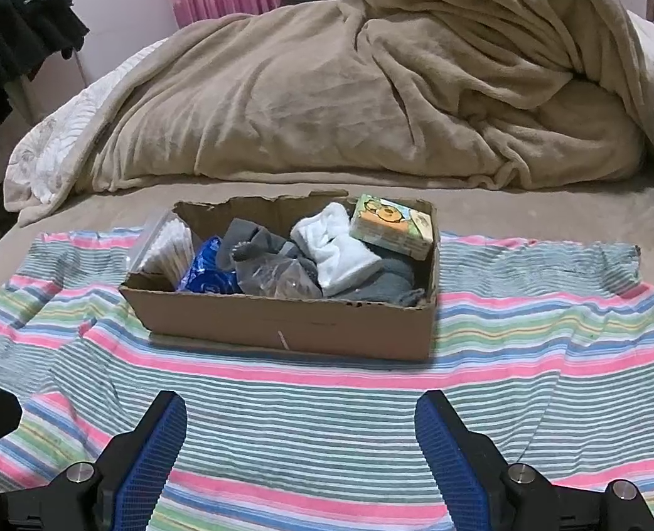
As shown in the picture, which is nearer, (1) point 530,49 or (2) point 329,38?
(1) point 530,49

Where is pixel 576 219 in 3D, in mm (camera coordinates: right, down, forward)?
(329, -65, 431)

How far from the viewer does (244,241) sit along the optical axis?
31.5 centimetres

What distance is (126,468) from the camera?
2.79 inches

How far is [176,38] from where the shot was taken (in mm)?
654

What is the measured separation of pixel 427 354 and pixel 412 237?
0.291 feet

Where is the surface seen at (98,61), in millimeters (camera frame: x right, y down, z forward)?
(-1348, -1278, 1812)

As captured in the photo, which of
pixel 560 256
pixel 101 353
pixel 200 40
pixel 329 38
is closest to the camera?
pixel 101 353

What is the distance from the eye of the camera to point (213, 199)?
551 mm

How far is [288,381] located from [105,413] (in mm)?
164

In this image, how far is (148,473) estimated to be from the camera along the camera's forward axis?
0.08m

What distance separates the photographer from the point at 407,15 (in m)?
0.46

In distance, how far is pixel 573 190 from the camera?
0.48 metres

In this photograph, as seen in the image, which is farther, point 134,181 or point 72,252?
point 134,181

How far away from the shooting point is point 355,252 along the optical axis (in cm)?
28.6

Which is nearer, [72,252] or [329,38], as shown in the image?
[72,252]

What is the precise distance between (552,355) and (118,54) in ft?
8.89

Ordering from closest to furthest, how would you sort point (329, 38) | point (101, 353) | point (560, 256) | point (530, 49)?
point (101, 353) < point (560, 256) < point (530, 49) < point (329, 38)

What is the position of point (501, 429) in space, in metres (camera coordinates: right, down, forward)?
(0.119, 0.107, 0.224)

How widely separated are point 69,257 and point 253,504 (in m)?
0.40

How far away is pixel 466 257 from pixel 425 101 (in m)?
0.22

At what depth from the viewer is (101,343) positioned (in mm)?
313

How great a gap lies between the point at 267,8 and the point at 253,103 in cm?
248.3
